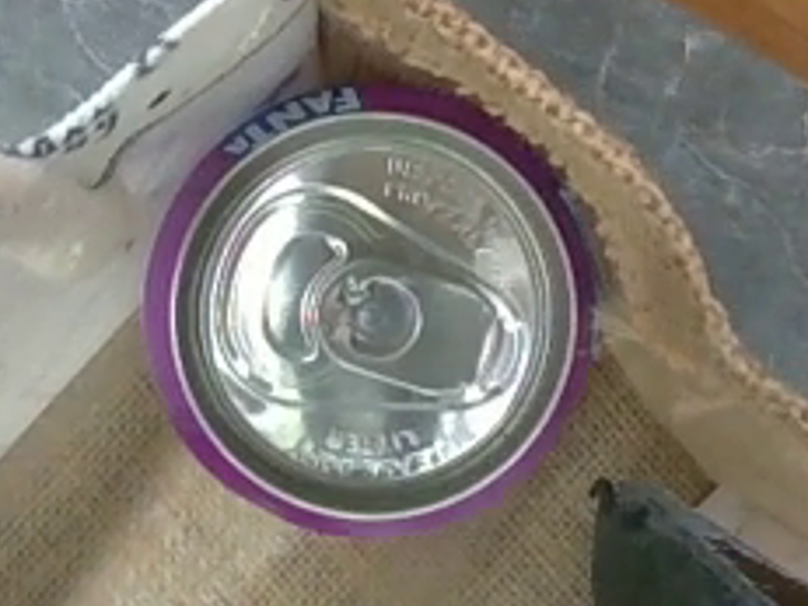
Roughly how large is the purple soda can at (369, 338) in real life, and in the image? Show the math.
Physical span ≈ 5.9 cm
Opposite edges: (369, 85), (369, 534)
Span in pixels = 534 - 85 = 449 px
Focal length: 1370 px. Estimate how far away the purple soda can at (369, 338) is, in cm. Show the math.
Depth = focal length × physical span / span in pixels = 1370 × 5.9 / 449 = 18.0 cm
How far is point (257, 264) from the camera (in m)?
0.181
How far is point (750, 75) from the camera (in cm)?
28.9
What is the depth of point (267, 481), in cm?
18.3
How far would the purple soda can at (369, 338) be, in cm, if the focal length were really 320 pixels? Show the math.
Depth = focal length × physical span / span in pixels = 320 × 5.9 / 449 = 4.2 cm
